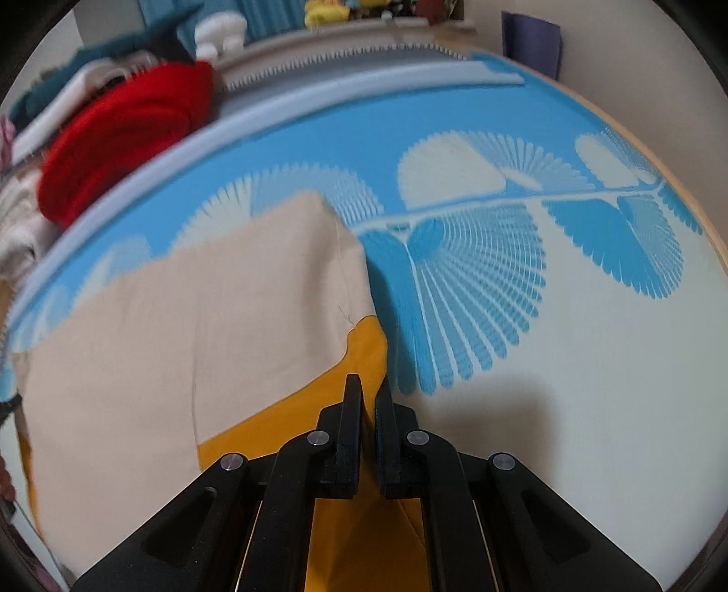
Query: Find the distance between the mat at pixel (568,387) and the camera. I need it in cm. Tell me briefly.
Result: Depth: 14.8 cm.
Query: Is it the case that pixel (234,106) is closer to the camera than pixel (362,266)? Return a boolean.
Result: False
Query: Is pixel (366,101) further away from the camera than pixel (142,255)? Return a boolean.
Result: True
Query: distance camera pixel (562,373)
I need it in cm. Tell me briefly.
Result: Estimated at 15.3 cm.
